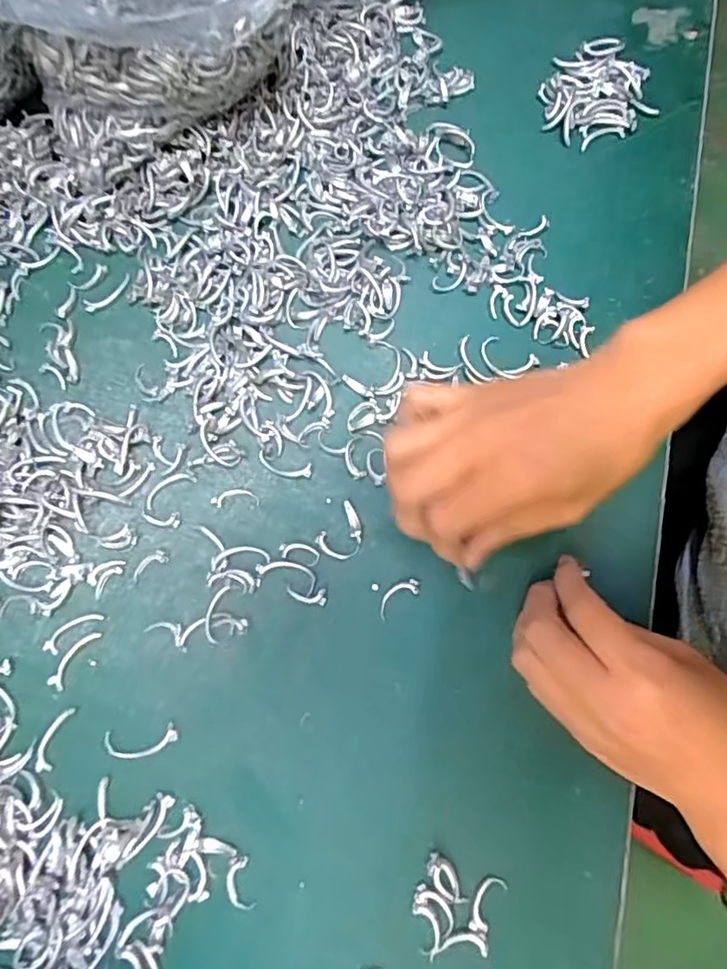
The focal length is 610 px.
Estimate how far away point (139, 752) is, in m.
0.291
